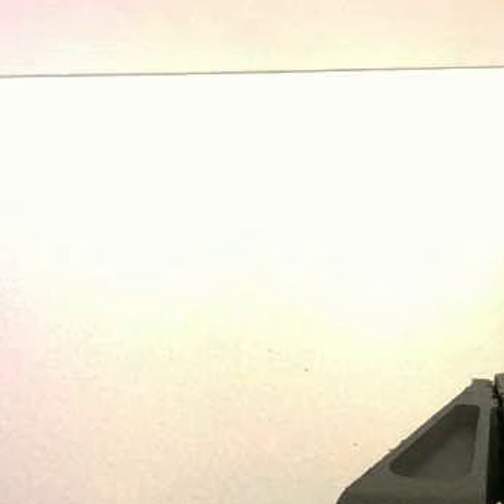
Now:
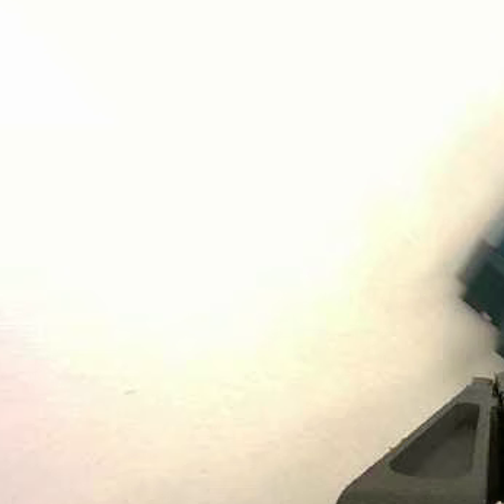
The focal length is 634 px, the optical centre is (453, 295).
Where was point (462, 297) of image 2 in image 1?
out of view
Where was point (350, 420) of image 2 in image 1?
hidden
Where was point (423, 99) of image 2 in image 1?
out of view
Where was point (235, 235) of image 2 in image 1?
[406, 268]
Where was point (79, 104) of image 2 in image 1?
[305, 159]
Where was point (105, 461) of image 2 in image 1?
[278, 418]
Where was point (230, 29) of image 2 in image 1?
[423, 125]
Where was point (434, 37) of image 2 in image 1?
out of view
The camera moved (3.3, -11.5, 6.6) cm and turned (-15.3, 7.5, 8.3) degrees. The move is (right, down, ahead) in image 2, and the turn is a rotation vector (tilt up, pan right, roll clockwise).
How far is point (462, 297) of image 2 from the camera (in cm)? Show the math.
Match in image 1: out of view, so can't triangulate
Estimated depth ≈ 47.7 cm
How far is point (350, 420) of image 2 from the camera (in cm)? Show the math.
Match in image 1: hidden, so can't triangulate
Estimated depth ≈ 43.5 cm
